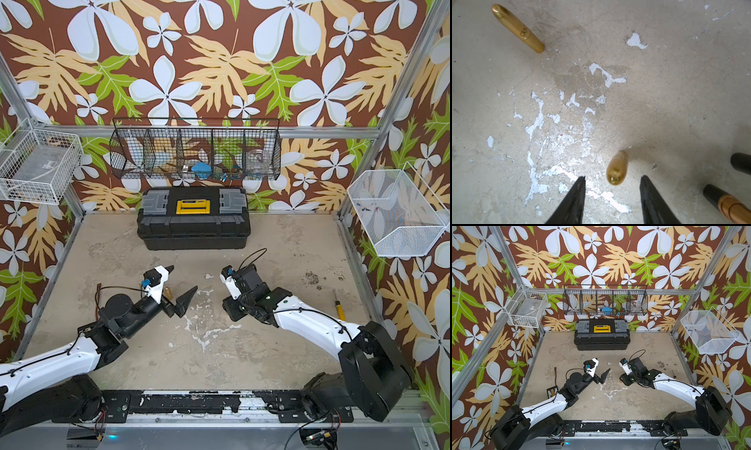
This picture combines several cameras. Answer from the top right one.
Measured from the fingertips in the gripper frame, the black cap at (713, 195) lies 0.109 m right, 0.047 m down and 0.021 m forward.
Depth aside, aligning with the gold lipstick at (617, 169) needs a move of 0.004 m right and 0.002 m up.
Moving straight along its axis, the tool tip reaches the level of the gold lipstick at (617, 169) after 0.011 m.
